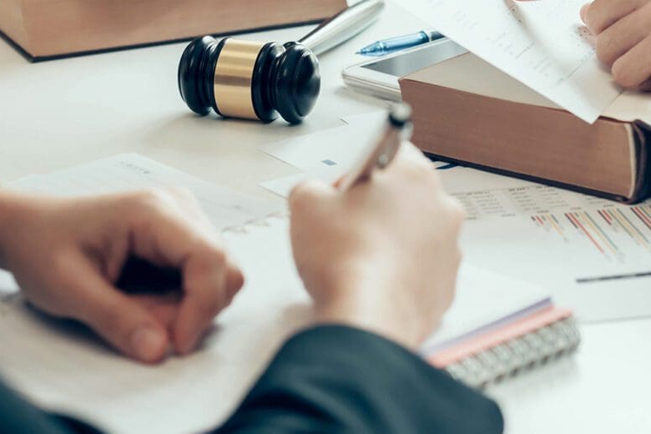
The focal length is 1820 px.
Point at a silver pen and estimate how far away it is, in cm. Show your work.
Position in the image: (381, 146)
Opposite edges: (346, 190), (411, 110)
Size in the image = √((411 − 346)² + (190 − 110)²) = 103 px
True size ≈ 4.5 cm
Distance = focal length × true size / size in the image = 1820 × 4.5 / 103 = 79.5 cm
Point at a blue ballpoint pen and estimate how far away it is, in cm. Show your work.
Position in the image: (400, 42)
Opposite edges: (358, 52), (441, 33)
Size in the image = √((441 − 358)² + (52 − 33)²) = 85 px
True size ≈ 5.6 cm
Distance = focal length × true size / size in the image = 1820 × 5.6 / 85 = 119.9 cm
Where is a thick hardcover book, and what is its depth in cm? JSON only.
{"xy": [533, 133], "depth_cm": 99.2}
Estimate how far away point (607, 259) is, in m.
0.912
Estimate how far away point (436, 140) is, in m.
1.032
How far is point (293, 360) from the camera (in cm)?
73.3
